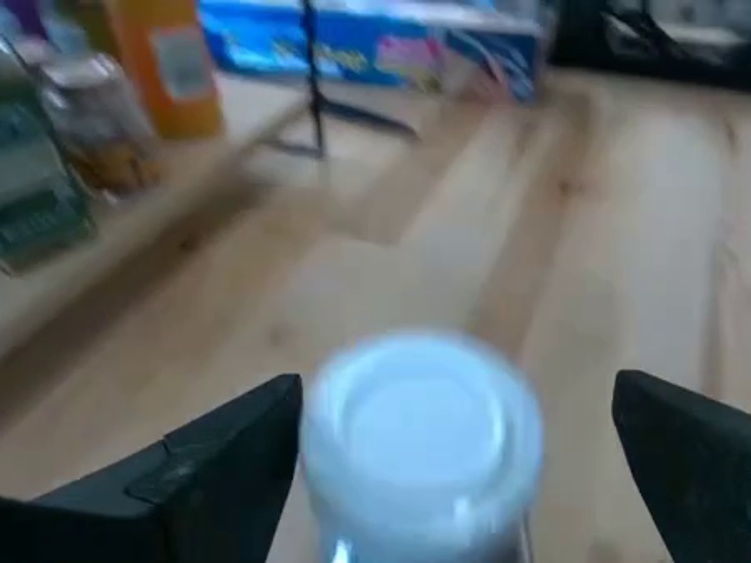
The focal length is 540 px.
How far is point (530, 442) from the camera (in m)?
0.097
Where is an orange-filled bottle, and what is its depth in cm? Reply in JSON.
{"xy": [164, 57], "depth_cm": 28.3}
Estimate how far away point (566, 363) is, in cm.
25.1
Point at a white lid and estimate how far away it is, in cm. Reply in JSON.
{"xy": [420, 432], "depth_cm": 9.8}
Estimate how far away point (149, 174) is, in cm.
27.1
